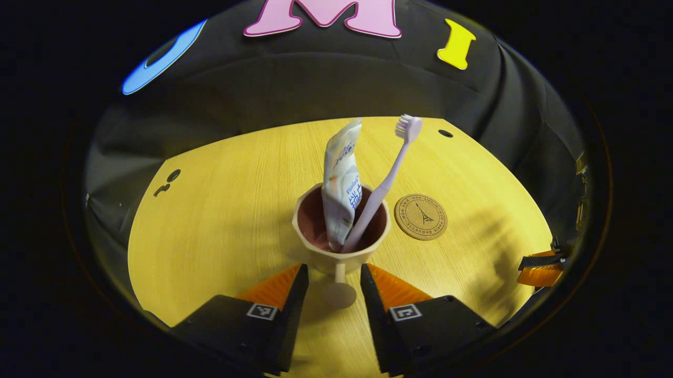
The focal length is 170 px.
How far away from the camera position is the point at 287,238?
0.703 feet

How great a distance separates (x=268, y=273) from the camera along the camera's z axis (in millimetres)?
179

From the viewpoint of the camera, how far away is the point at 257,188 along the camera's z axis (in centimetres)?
27.6

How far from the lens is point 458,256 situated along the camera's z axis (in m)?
0.18

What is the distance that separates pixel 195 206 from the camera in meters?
0.24

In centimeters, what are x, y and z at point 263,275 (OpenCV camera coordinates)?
(-9.1, 11.7, 17.6)

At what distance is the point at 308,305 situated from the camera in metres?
0.15

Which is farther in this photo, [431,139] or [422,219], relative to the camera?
[431,139]

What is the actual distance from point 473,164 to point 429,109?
0.932 ft

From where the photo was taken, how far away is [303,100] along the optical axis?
36.9cm

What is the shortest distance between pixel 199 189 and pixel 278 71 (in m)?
0.34

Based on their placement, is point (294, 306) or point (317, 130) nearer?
point (294, 306)

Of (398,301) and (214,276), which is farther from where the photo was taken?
(214,276)

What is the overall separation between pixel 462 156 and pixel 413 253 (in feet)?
1.18

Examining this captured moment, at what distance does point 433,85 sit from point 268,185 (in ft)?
1.92

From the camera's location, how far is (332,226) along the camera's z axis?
0.14 metres

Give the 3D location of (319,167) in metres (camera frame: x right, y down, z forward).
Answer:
(-0.030, -0.056, 0.314)
